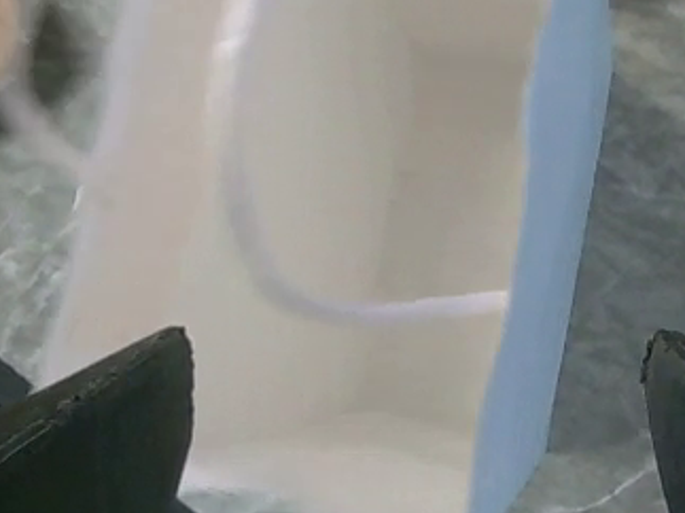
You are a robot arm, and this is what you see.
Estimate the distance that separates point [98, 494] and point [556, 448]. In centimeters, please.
34.7 cm
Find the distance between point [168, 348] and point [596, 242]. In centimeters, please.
33.3 cm
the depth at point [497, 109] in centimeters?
45.1 cm
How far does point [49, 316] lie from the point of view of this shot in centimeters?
53.6 cm
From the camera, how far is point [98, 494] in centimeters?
11.5 cm
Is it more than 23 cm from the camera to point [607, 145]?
yes
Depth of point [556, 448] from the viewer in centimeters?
42.4 cm
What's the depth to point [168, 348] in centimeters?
14.1 cm
